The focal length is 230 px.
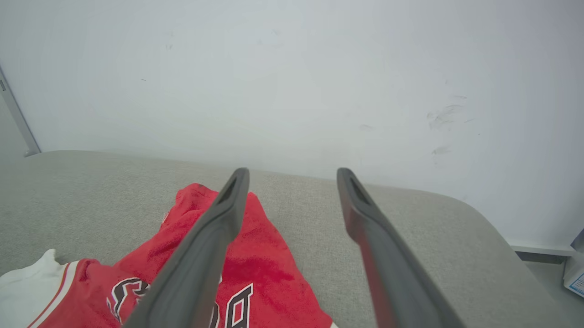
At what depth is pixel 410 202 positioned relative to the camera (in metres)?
0.419

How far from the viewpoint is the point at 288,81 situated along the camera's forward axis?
0.584 meters

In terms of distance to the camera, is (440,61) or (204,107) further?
(204,107)

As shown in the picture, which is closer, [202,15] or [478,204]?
[202,15]

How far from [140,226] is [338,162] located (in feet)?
1.634

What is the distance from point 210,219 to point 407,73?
23.25 inches

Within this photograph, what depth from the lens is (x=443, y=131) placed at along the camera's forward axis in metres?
0.567

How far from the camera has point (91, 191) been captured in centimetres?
40.0

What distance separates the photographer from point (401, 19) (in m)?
0.484

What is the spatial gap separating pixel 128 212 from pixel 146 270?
0.504 ft

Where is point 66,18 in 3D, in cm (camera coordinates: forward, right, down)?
(60.9, -65.8, -42.2)

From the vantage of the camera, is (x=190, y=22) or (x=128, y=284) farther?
(x=190, y=22)

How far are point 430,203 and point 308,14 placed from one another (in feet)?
1.600

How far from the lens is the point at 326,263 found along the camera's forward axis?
28.5cm

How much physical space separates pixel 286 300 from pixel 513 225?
79.6 centimetres

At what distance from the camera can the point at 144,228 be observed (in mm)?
324

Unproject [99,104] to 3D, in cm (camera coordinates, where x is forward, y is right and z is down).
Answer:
(72.0, -63.9, -19.1)

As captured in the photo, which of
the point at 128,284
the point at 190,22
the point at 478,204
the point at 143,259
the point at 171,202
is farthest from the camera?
the point at 478,204

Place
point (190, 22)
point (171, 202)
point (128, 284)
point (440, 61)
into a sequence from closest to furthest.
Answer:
point (128, 284) → point (171, 202) → point (440, 61) → point (190, 22)

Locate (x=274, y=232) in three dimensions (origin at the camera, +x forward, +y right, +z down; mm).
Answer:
(273, -20, 86)

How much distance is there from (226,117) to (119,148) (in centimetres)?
45.0

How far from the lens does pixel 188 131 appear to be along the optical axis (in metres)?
0.703

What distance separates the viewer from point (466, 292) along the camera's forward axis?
259mm
